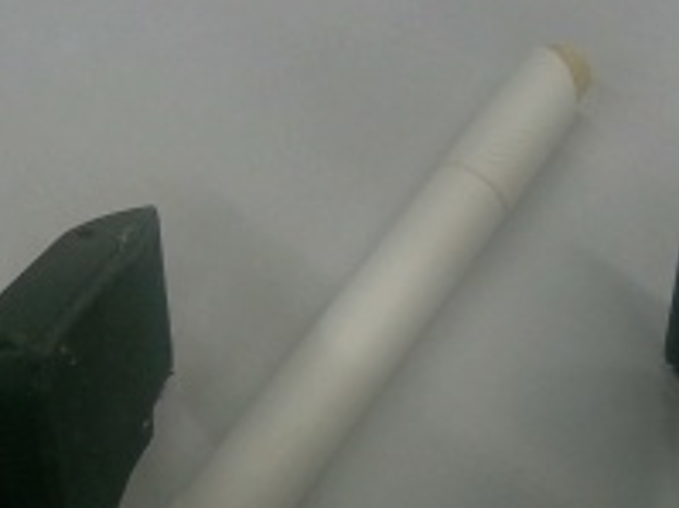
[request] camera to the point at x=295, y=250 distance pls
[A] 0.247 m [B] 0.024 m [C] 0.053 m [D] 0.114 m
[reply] D
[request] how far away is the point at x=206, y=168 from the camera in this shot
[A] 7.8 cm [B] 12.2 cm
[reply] B
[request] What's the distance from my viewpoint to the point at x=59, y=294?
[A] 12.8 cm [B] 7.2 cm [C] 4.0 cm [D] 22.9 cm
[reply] B
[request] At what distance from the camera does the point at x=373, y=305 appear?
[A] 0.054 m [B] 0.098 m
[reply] B
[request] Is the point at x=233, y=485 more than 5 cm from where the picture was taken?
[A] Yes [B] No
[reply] A
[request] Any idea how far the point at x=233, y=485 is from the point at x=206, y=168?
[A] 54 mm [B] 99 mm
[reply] A
